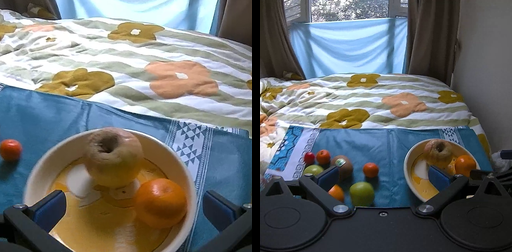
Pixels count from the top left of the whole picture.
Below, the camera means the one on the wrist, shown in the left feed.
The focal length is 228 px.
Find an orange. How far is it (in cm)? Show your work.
Pixel: (162, 203)
Opposite edges: (133, 205), (187, 202)
Size in the image = sqrt((187 - 133)^2 + (205 - 202)^2) = 54 px
Real size ≈ 5.9 cm
Distance from the camera = focal length * real size / size in the image = 228 * 5.9 / 54 = 24.9 cm
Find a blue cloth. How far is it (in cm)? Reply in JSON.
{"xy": [57, 122], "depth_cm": 38.2}
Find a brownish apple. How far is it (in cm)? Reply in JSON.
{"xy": [113, 154], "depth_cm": 25.2}
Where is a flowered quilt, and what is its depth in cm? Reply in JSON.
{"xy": [160, 52], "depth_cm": 96.8}
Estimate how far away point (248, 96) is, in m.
0.76
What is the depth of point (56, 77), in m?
0.85
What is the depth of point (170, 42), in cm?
103.6
